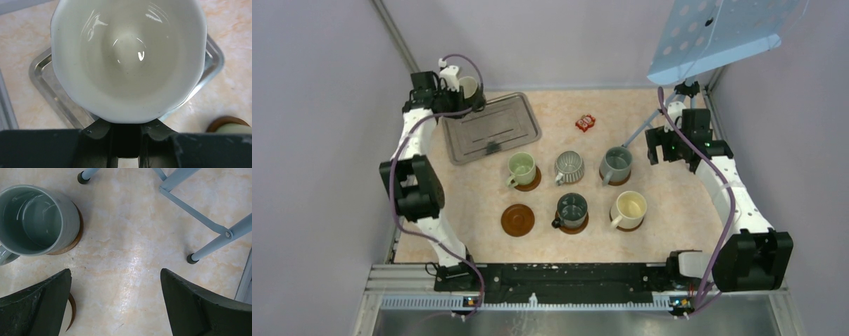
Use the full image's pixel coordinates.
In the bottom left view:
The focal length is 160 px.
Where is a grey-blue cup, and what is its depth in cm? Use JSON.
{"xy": [30, 219], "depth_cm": 27.2}
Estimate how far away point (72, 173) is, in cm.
28.7
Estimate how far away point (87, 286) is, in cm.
31.1
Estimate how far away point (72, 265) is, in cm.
30.5
